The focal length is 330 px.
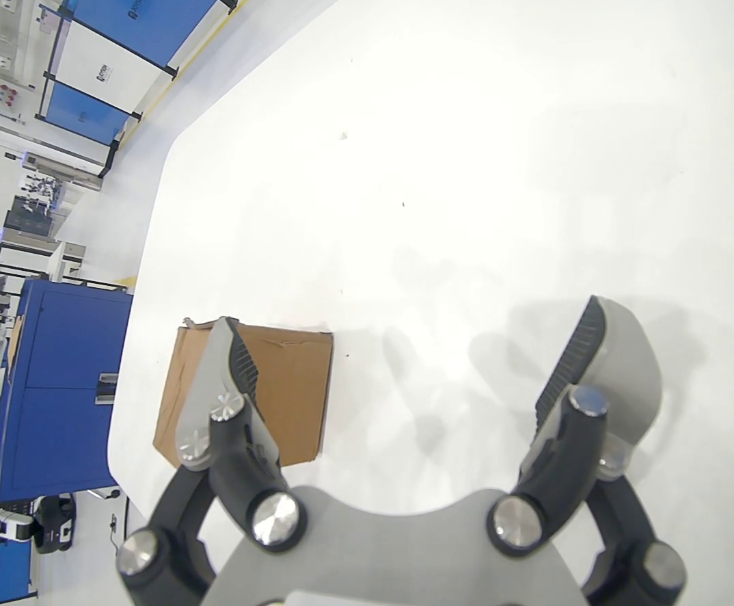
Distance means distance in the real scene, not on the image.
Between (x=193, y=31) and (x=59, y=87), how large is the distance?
1929 mm

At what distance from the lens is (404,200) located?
224 millimetres

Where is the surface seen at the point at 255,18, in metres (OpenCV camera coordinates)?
(-0.886, -2.275, 2.553)

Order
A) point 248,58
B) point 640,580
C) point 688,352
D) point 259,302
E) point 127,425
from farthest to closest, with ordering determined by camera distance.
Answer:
point 248,58, point 127,425, point 259,302, point 688,352, point 640,580

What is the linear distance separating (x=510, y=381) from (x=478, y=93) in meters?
0.178

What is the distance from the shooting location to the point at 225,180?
44.0cm

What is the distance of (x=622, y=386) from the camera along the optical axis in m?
0.074

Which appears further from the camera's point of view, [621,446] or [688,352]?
[688,352]

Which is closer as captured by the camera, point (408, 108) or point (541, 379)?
point (541, 379)

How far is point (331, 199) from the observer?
0.278m

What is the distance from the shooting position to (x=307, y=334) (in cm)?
22.9

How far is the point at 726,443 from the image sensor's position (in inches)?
4.03

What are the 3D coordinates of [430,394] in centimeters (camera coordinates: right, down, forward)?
(3.8, 5.2, 18.4)

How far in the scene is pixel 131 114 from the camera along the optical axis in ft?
14.290

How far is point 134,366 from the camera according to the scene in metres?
0.534

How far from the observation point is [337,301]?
0.248m

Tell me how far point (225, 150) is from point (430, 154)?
35.9 cm

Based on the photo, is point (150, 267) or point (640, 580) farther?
point (150, 267)

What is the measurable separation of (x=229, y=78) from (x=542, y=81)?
10.369 feet

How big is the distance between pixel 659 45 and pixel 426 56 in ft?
0.493

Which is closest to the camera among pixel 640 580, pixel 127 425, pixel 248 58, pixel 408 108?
pixel 640 580

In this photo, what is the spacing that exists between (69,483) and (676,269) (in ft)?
4.671

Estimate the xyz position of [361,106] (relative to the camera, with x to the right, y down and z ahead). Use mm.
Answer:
(-2, -167, 276)
